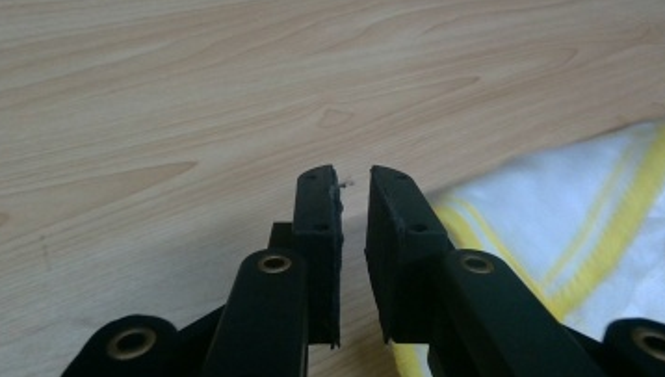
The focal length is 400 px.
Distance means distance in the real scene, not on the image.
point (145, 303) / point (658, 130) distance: 29.9 centimetres
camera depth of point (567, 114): 24.7 centimetres
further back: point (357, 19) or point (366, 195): point (357, 19)
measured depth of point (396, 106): 22.1 centimetres
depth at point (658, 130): 25.4 centimetres
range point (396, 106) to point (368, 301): 11.2 centimetres
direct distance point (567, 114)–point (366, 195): 14.8 centimetres
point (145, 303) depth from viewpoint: 13.9 centimetres
